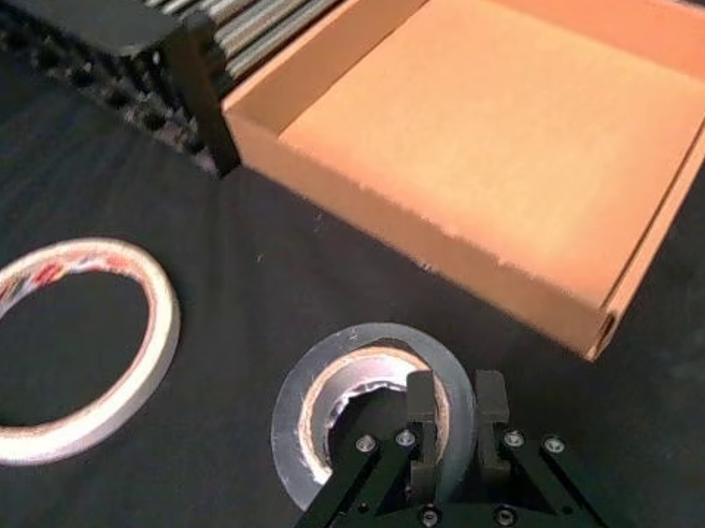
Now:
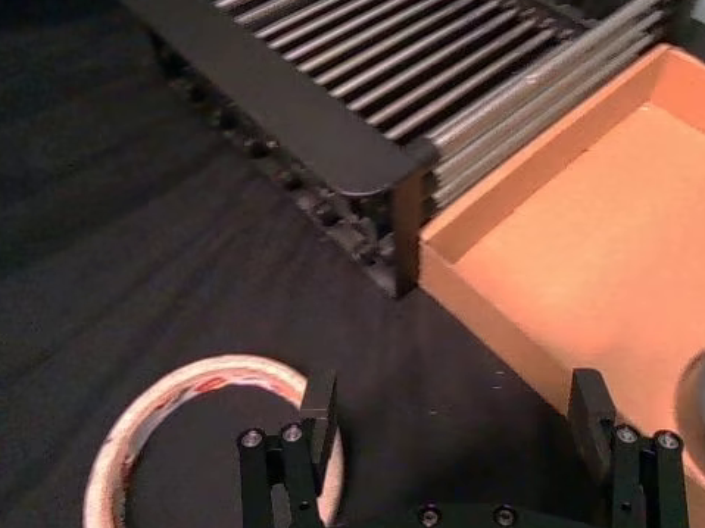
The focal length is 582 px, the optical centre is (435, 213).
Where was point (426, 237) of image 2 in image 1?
[226, 107]
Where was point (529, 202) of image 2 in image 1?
[340, 81]
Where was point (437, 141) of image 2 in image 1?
[211, 12]
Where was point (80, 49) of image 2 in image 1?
out of view
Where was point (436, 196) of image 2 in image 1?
[230, 70]
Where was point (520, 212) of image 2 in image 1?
[333, 90]
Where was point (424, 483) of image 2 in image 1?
[255, 311]
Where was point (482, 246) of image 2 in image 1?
[298, 122]
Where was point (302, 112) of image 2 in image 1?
[78, 0]
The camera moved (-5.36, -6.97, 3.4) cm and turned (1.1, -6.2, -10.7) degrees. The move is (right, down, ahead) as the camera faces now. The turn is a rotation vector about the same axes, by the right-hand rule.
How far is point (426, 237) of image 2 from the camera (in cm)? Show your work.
Same point in image 1: (226, 107)
Lens distortion: small
Without the rotation = (226, 107) rotated by (-1.1, 6.2, 10.7) degrees = (316, 92)
Shift in y = 92 - 237 = -145 px
Pixels from centre = 92 - 213 = -121 px
Depth = (focal length * move down - pixels from centre * move ahead) / shift = (582 * (-6.97) - (-121) * 3.4) / (-145) = (-4056.54 - (-411.4)) / (-145) = -3645.14 / (-145) = 25.1 cm
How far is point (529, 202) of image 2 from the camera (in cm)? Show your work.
Same point in image 1: (340, 81)
Lens distortion: small
Without the rotation = (340, 81) rotated by (-1.1, 6.2, 10.7) degrees = (428, 85)
Shift in y = 85 - 202 = -117 px
Pixels from centre = 85 - 213 = -128 px
Depth = (focal length * move down - pixels from centre * move ahead) / shift = (582 * (-6.97) - (-128) * 3.4) / (-117) = (-4056.54 - (-435.2)) / (-117) = -3621.34 / (-117) = 31.0 cm
